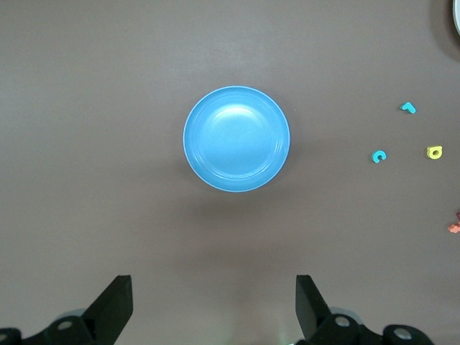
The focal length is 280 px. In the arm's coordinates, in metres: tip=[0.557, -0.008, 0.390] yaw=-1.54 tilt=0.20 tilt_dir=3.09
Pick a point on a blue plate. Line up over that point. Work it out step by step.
Blue plate: at (236, 139)
Spot straight below the gripper: (229, 150)
Offset right in the picture ~ 0.014 m
Offset up in the picture ~ 0.022 m
Picture right, in the arm's axes = (cos(yaw), sin(yaw)) = (cos(-1.54), sin(-1.54)) = (0.031, -1.000)
Picture up, in the arm's axes = (-sin(yaw), cos(yaw)) = (1.000, 0.031)
Move = offset right * picture right + offset up * picture up = 0.014 * (0.031, -1.000) + 0.022 * (1.000, 0.031) = (0.022, -0.013) m
New position = tip + move = (0.557, -0.008) + (0.022, -0.013) = (0.579, -0.021) m
Distance to move = sqrt(0.022**2 + (-0.013)**2) = 0.026 m
Lined up before moving (within 0.02 m)? 0.026 >= 0.02, so no
